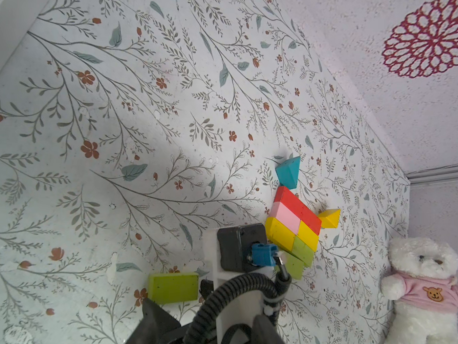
Any idea how far the pink block at pixel (292, 225) is from the loose lime block at pixel (173, 287), in centimetres? Number only.
Answer:
22.8
Give me the longest visible dimension of the loose lime block at pixel (173, 287). Use centimetres. Number only.
Answer:
6.0
which one is more distant the pink block at pixel (292, 225) or the loose lime block at pixel (173, 287)
Answer:
pink block
